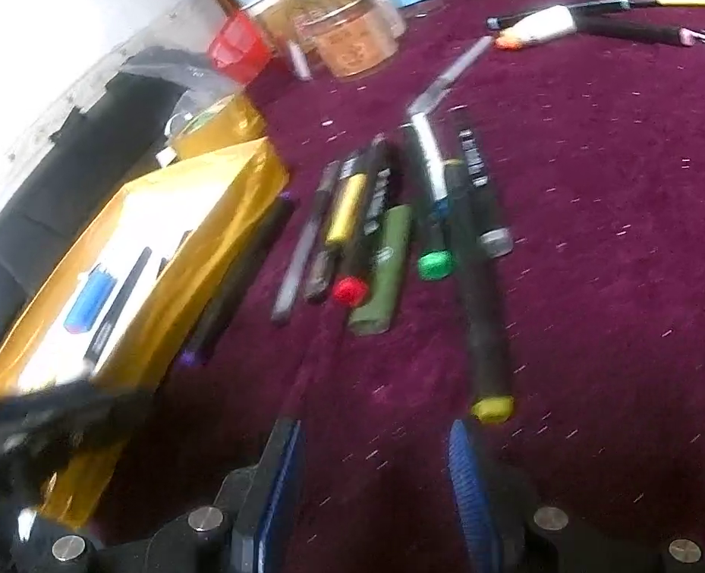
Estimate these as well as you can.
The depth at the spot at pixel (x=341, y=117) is 0.424 m.
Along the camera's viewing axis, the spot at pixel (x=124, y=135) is 1.304 m out.
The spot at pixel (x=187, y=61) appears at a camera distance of 1.313 m.
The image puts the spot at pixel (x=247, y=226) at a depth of 0.337 m.
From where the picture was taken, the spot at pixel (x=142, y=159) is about 1.328 m away.
